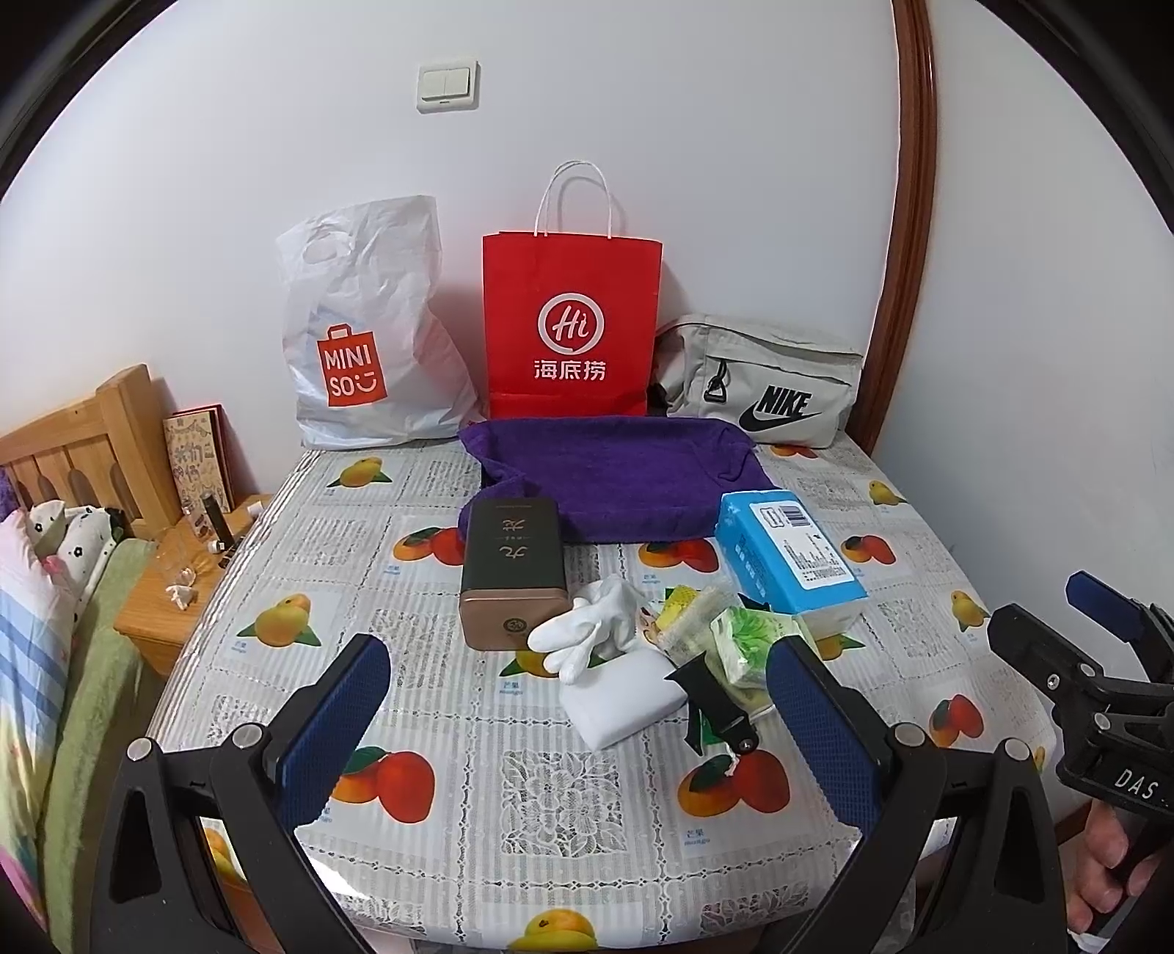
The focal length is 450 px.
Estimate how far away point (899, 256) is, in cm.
57.7
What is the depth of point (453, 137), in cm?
46.7
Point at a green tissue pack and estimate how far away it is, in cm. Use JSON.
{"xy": [749, 639], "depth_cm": 27.2}
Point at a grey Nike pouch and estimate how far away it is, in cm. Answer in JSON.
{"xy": [764, 382], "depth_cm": 59.9}
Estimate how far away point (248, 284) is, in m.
0.536
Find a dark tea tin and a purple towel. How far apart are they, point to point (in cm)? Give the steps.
Dark tea tin: pixel (514, 566), depth ≈ 33.6 cm
Purple towel: pixel (610, 478), depth ≈ 54.3 cm
Offset in the image plane ≈ 11.8 cm
Depth offset = 54.3 - 33.6 = 20.7 cm
Straight-line distance = √(offset in the image plane² + depth offset²) = √(11.8² + 20.7²) = 23.8 cm
